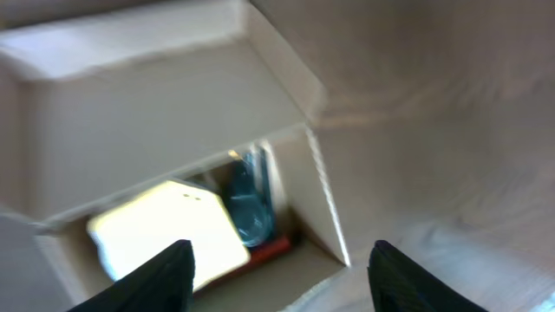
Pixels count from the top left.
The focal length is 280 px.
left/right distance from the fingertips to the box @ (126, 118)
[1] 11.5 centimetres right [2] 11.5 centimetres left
[2]
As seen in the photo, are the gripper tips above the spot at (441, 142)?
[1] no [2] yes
[1]
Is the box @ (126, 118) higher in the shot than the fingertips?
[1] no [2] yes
[2]
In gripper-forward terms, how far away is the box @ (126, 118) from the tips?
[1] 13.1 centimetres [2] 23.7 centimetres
[1]
